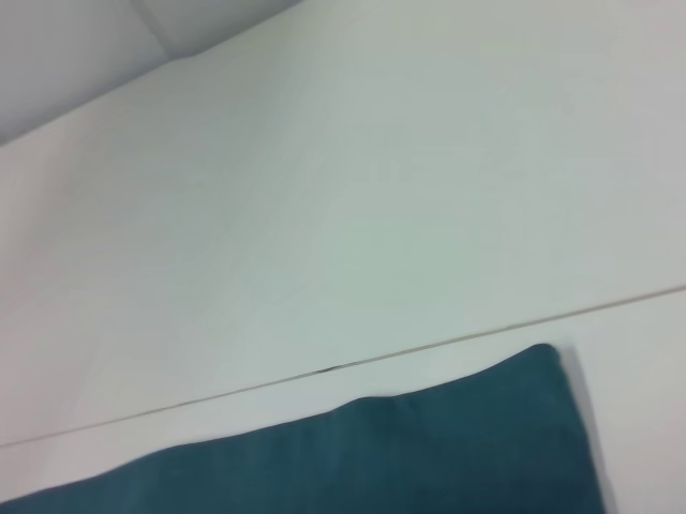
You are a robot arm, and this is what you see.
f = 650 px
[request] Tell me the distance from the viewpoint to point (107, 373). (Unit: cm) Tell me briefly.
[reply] About 50.1 cm from the camera.
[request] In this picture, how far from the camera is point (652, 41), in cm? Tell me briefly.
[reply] 45.6 cm from the camera.
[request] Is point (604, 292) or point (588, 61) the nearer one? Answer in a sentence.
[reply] Point (604, 292) is in front.
